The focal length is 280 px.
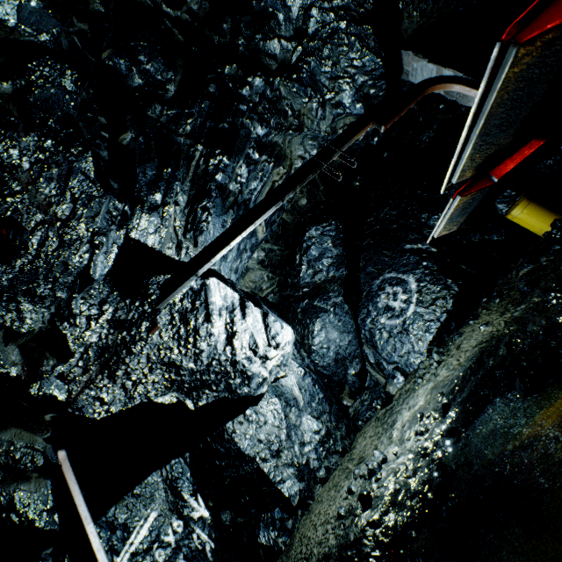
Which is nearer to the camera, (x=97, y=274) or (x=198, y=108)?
(x=97, y=274)

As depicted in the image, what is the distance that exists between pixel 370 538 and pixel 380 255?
27.1 feet

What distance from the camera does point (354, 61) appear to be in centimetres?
496

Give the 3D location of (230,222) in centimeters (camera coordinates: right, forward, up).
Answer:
(-105, 583, 121)

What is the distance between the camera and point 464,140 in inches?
74.0

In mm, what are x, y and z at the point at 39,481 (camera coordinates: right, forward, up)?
(-1918, 2236, -1597)

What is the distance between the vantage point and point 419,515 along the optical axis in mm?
3998

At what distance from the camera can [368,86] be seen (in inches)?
220

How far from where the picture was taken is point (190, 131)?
14.7 feet

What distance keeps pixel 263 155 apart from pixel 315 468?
25.6ft

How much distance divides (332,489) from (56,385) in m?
6.49

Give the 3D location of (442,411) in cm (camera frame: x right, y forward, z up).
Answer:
(308, 538, -250)

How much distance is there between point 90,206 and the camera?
6.89 ft

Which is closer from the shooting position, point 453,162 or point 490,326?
point 453,162

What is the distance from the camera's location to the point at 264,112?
17.5 ft

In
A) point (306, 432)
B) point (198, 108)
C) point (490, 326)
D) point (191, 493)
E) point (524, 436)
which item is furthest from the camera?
point (306, 432)

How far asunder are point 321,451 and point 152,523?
4.27 metres

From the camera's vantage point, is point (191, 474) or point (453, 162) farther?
point (191, 474)

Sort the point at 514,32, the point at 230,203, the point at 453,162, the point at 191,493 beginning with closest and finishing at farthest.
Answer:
the point at 514,32 → the point at 453,162 → the point at 230,203 → the point at 191,493

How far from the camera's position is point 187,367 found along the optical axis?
3941 millimetres

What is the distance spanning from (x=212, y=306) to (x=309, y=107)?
4593mm

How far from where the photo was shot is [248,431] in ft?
23.4

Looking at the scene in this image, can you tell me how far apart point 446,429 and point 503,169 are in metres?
4.27
